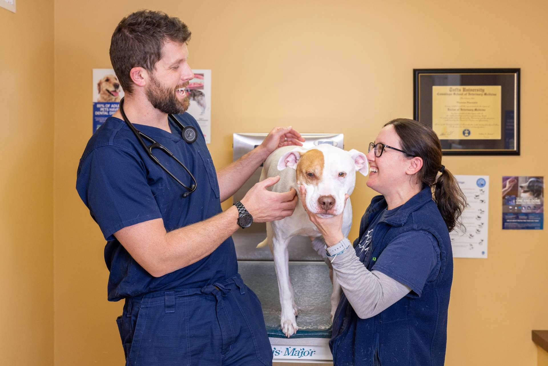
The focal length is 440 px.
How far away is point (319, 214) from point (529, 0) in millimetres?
2073

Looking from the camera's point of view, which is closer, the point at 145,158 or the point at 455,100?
the point at 145,158

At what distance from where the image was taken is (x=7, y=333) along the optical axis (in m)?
2.09

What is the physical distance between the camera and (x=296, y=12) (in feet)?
8.25

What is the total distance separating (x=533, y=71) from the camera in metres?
2.48

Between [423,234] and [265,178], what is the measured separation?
821mm

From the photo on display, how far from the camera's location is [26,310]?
2.29 m

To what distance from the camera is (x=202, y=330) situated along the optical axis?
52.2 inches

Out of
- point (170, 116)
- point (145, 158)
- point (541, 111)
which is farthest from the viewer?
point (541, 111)

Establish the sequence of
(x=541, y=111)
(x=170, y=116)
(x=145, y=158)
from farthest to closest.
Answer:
(x=541, y=111) → (x=170, y=116) → (x=145, y=158)

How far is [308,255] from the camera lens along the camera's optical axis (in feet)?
8.38

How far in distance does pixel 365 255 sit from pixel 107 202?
0.82 metres

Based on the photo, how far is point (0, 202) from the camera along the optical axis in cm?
202

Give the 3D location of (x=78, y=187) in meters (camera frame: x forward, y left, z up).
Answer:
(1.27, 0.56, -0.01)

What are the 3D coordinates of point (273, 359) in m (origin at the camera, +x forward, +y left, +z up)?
(1.67, 0.00, -0.67)

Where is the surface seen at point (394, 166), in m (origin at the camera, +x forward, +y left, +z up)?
(1.45, -0.39, 0.06)

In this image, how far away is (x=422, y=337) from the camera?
1.36 metres

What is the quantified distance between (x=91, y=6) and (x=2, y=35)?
0.64 m

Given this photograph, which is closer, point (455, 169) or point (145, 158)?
point (145, 158)

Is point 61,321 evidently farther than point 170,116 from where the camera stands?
Yes

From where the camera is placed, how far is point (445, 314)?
4.62ft

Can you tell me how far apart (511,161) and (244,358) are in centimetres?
195

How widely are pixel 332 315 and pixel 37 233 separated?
1657 millimetres
